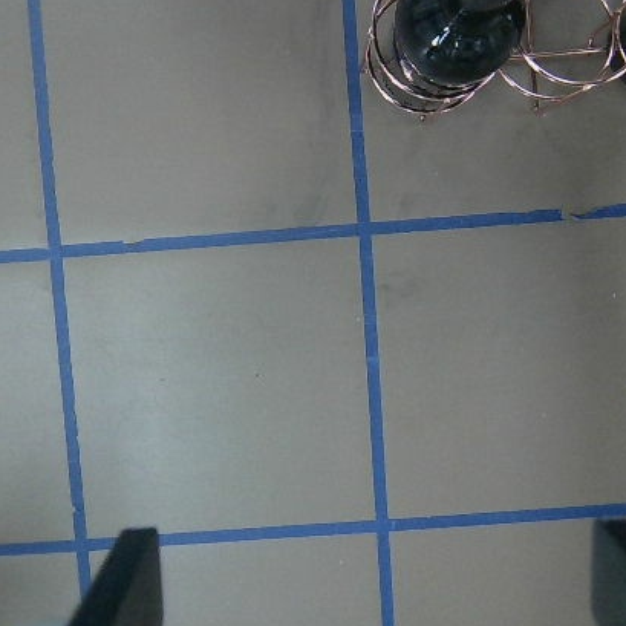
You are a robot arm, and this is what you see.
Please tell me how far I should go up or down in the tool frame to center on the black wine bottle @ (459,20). up: 17.0 cm
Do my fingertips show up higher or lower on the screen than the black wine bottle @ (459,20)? lower
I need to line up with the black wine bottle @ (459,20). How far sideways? right: 5.9 cm
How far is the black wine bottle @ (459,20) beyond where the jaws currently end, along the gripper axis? 21.6 cm
